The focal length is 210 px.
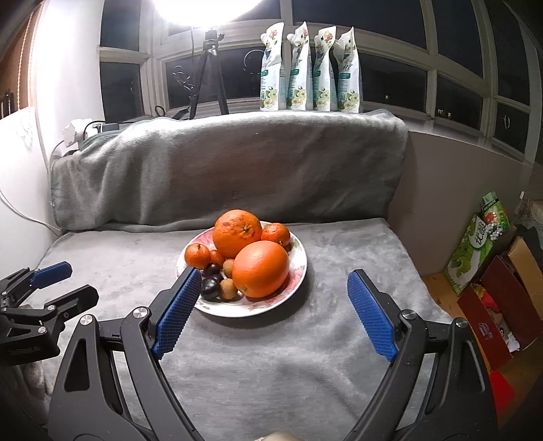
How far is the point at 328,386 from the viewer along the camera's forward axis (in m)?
0.143

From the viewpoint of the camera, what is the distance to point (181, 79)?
317 millimetres

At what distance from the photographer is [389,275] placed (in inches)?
10.27

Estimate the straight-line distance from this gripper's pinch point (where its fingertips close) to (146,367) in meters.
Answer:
0.096

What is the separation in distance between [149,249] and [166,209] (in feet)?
0.281

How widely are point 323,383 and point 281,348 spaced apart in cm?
6.1

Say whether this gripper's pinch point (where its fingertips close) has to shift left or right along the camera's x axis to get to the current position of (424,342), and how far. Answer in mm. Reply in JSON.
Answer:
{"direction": "right", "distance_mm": 54}

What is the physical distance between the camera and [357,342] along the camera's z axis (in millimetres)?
185

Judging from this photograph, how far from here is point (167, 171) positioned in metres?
0.316

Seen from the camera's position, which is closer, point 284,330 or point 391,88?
point 284,330

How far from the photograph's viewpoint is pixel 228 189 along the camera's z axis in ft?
1.168

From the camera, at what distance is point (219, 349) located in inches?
7.46

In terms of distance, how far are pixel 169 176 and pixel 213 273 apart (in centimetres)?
18.1

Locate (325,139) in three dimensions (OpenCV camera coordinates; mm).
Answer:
(83, -117, 307)

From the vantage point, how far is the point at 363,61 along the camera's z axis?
81.6cm

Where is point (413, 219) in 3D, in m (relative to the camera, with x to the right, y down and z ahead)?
(0.327, 0.012, 0.406)

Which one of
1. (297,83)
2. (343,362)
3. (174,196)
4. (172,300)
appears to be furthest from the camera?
(297,83)

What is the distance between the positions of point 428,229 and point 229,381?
533 mm

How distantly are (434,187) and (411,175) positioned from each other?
87 mm

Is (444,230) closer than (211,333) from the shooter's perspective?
No

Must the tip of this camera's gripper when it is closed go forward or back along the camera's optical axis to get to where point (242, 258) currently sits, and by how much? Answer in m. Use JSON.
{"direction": "forward", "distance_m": 0.106}

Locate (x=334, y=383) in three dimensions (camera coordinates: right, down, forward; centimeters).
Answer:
(5.9, 16.0, 14.3)

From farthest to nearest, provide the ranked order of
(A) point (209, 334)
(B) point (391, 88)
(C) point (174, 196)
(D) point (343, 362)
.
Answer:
(B) point (391, 88) → (C) point (174, 196) → (A) point (209, 334) → (D) point (343, 362)

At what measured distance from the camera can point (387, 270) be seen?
0.268 metres

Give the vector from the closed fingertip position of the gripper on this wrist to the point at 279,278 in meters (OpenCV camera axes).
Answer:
(0.007, 0.036, 0.101)

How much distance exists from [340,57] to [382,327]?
552 mm

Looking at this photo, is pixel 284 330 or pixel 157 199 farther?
pixel 157 199
